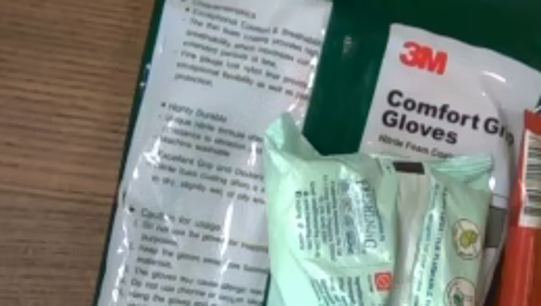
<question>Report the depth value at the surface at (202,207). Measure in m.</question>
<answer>0.216 m</answer>
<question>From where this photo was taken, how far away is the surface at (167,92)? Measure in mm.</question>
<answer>219 mm</answer>
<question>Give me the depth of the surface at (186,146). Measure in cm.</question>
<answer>21.7 cm</answer>
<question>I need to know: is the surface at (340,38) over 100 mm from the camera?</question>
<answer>yes</answer>
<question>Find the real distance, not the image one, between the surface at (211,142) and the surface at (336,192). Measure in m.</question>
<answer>0.047 m</answer>
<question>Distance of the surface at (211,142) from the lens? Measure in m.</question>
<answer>0.218 m</answer>
